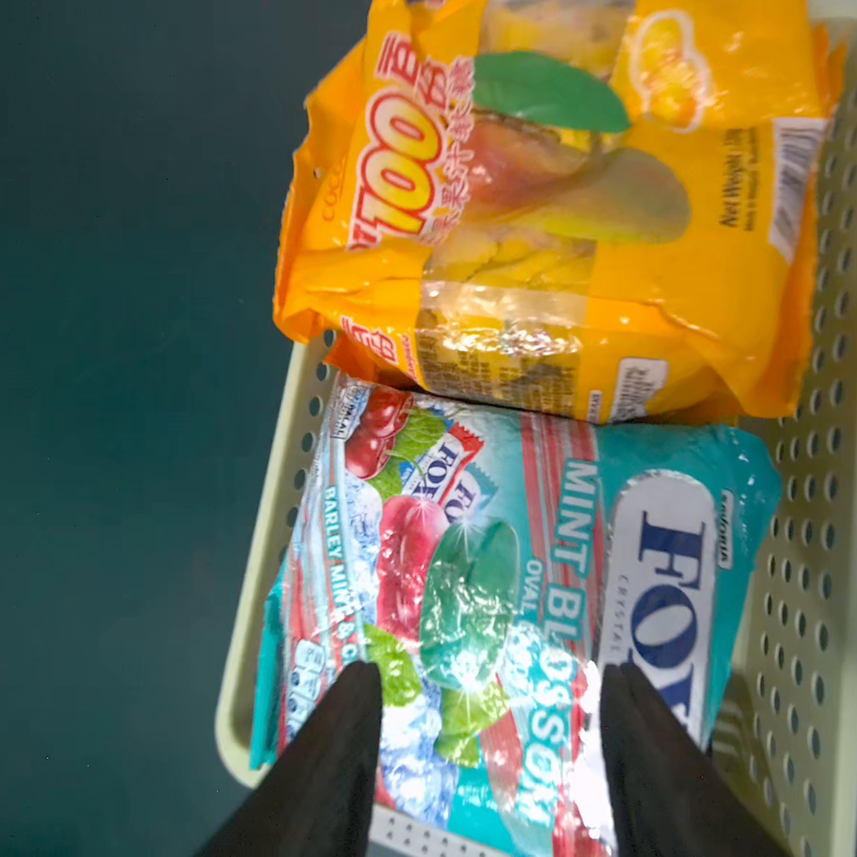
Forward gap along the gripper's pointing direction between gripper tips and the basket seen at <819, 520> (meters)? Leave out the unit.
0.076
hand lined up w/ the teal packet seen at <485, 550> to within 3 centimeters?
yes
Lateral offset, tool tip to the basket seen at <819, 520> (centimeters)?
right by 11.9
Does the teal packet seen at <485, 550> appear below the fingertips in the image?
no
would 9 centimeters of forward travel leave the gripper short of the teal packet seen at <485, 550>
no
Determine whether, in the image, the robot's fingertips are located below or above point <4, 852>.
above
